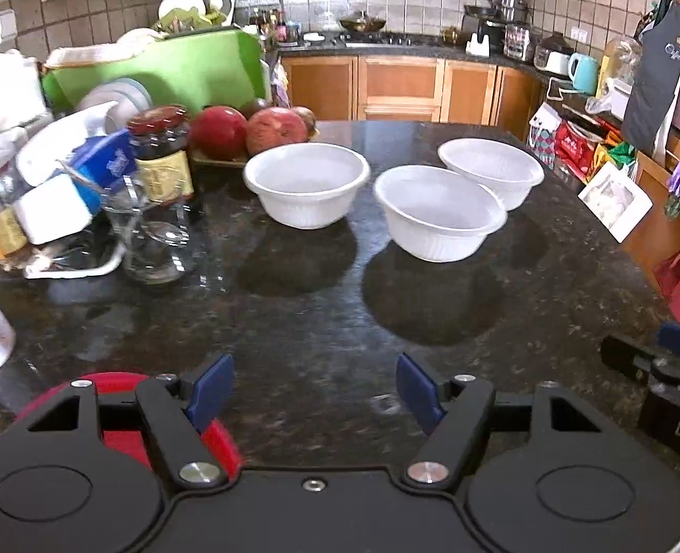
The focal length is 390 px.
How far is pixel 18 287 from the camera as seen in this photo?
0.318 metres

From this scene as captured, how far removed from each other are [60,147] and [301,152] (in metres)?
0.270

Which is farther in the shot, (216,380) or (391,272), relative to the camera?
(391,272)

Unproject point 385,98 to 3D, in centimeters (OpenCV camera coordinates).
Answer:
(31.2, -116.6, 234.7)

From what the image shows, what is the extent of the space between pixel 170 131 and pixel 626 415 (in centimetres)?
47.5

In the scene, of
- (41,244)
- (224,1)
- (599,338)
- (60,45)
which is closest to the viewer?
(599,338)

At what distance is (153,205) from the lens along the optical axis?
1.142 feet

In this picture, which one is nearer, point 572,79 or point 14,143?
point 14,143

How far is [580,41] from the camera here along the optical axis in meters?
1.738

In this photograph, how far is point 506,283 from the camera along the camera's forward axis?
33.9cm

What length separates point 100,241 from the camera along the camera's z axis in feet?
1.082

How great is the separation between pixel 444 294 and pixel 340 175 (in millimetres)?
178

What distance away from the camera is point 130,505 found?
46mm

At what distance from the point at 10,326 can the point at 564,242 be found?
591mm

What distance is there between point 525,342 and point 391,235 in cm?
15.4

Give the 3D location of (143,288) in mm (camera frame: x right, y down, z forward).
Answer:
(-181, 12, 325)

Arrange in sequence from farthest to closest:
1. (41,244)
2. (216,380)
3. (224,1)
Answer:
(224,1), (41,244), (216,380)

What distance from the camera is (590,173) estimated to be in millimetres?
1658

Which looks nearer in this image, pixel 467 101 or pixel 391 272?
pixel 391 272

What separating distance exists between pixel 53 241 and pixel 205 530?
39.9 cm

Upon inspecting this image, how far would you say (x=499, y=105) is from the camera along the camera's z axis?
7.853 feet

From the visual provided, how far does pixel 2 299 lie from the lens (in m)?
0.304

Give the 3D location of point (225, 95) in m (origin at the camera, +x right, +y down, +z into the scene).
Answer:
(-0.192, -0.308, 0.588)
